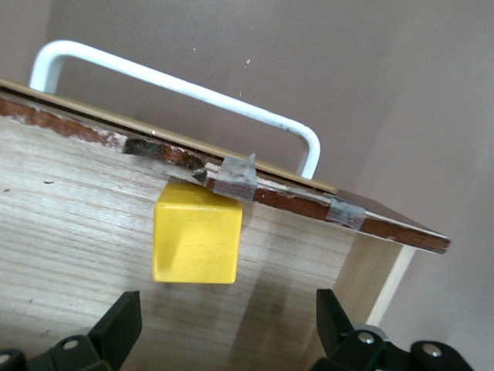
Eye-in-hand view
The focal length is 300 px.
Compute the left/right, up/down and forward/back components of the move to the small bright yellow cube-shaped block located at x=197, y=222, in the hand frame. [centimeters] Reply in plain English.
Go 1.7 cm left, 4.0 cm up and 0.4 cm forward.
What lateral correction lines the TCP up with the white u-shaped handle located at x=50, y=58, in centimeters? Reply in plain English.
9.1 cm left to line up with the white u-shaped handle located at x=50, y=58.
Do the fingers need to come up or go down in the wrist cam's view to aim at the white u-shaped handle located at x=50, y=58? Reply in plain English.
Looks like up.
